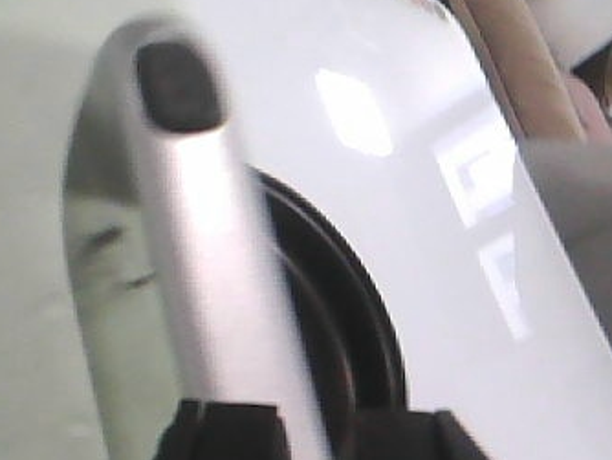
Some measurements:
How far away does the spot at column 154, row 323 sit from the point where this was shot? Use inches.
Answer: 8.6 inches
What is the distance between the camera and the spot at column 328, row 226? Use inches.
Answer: 17.4 inches
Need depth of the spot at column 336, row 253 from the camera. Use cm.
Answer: 43.7 centimeters
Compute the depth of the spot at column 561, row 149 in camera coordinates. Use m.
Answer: 0.964 meters
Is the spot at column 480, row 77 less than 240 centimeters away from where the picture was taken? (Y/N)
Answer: Y
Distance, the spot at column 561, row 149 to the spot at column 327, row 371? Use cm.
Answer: 62.5 centimeters
